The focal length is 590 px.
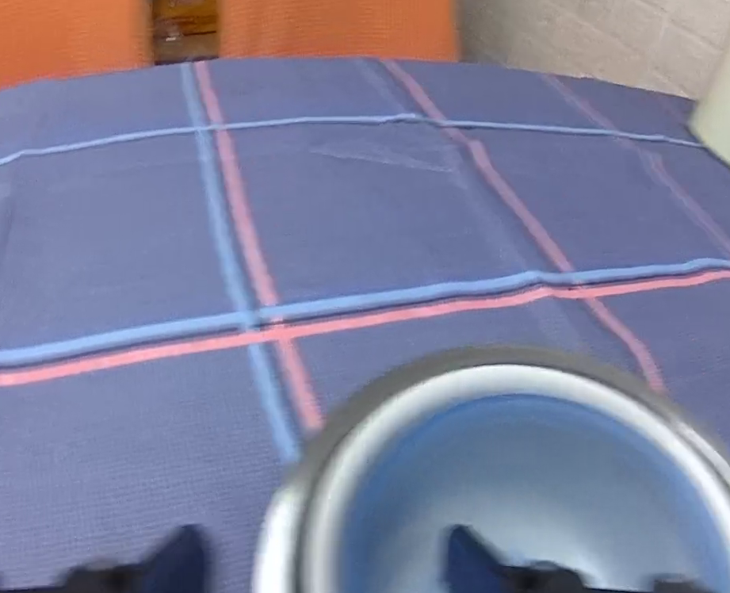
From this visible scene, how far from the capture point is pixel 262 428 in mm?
182

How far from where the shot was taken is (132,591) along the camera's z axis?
88 mm

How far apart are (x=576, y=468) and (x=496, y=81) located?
39.0 centimetres

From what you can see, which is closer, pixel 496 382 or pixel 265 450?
pixel 496 382

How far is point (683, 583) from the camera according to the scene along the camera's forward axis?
0.271ft

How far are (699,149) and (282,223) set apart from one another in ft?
1.321

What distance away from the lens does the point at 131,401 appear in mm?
181

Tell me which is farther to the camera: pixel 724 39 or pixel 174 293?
pixel 724 39

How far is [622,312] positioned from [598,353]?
0.039 meters

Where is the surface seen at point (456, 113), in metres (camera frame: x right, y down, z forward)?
(0.063, -0.127, 0.390)

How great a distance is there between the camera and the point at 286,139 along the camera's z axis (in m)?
0.326

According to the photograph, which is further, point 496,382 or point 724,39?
point 724,39

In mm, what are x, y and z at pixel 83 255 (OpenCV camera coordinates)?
(-118, -21, 231)

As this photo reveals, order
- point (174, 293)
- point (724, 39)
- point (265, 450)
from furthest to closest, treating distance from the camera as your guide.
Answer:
point (724, 39), point (174, 293), point (265, 450)

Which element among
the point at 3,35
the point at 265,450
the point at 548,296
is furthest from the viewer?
the point at 3,35

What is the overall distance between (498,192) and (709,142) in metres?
0.297

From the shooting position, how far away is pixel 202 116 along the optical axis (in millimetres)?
336

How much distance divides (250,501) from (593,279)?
195mm

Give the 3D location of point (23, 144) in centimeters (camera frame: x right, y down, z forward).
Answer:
(-19.6, -9.7, 29.6)

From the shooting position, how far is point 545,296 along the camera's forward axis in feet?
0.840

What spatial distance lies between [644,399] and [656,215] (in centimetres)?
23.7

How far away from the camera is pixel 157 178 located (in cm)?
28.0

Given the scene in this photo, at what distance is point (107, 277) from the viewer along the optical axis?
223 mm
